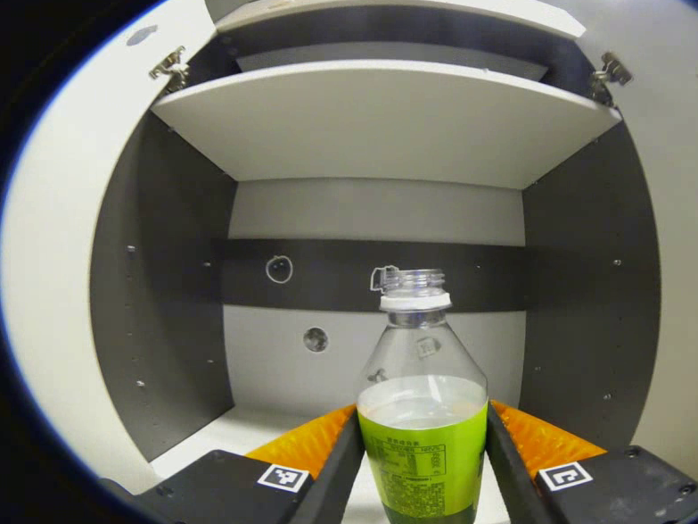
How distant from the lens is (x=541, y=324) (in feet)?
1.08

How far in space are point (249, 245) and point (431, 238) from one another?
0.970 ft

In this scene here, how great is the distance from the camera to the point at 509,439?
8.1cm

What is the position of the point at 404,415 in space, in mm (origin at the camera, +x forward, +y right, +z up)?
(98, 18, -70)

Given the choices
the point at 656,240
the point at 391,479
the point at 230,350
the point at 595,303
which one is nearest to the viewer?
the point at 391,479

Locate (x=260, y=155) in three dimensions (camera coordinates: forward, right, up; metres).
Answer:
(0.377, -0.136, 0.171)

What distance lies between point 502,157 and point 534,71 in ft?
0.62

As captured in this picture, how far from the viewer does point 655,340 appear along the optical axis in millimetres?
117

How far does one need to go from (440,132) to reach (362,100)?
105 mm

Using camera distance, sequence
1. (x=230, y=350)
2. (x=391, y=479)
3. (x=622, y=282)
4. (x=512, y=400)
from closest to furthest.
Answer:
(x=391, y=479)
(x=622, y=282)
(x=512, y=400)
(x=230, y=350)

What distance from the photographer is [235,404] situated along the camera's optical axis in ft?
1.42

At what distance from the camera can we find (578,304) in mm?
248

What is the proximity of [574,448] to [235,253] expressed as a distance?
49.0cm

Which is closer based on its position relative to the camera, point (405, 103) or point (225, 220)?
point (405, 103)

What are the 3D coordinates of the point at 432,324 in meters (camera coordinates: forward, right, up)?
(0.116, 0.035, -0.031)

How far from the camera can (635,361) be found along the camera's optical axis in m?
0.14

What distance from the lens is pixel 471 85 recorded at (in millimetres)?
196

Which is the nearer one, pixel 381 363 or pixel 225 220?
pixel 381 363

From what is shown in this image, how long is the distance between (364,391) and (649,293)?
24.1 centimetres

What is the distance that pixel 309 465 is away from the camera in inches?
3.19

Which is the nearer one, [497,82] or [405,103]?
[497,82]

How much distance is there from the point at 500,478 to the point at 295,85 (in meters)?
0.35

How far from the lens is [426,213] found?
43.0 centimetres
